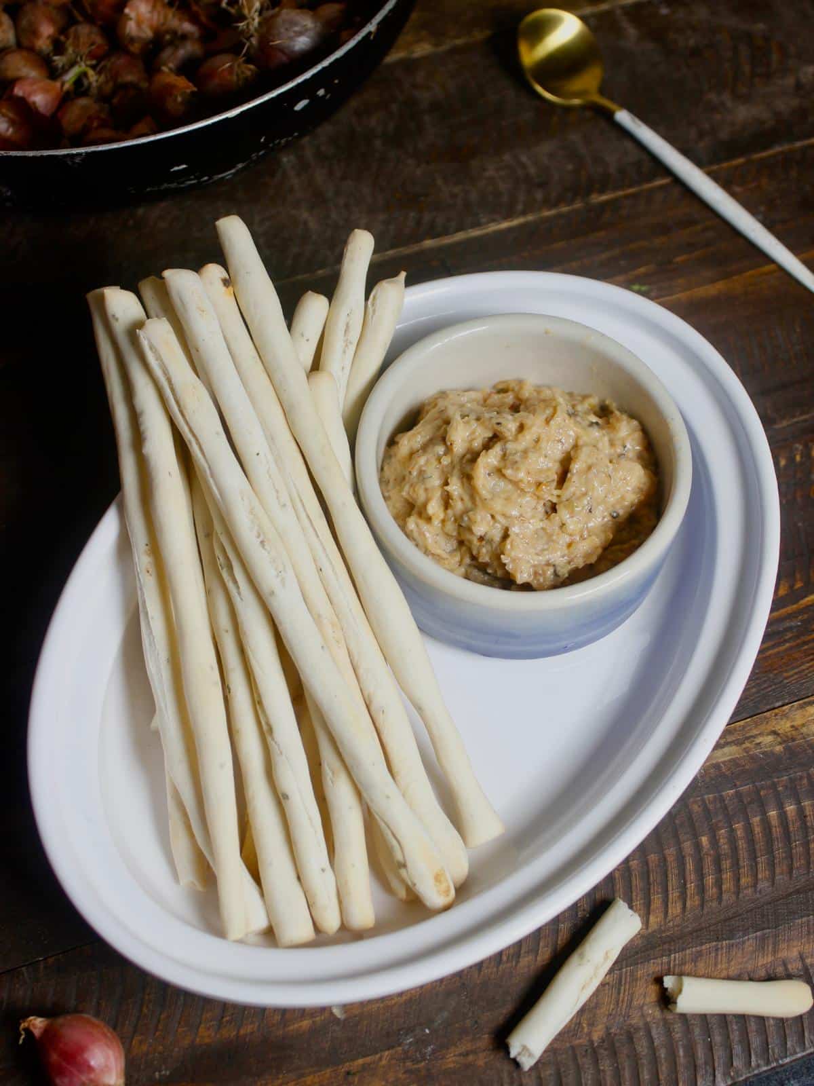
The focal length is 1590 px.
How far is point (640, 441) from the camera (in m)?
0.441
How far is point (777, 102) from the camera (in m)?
0.585
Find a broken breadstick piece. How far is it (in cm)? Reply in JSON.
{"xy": [573, 983], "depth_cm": 43.6}
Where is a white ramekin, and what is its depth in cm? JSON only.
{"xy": [538, 366], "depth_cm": 45.9}
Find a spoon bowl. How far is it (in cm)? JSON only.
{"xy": [561, 59], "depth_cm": 58.3}
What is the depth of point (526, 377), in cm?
46.4
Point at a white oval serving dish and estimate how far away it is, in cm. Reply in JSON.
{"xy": [495, 706], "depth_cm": 44.6}
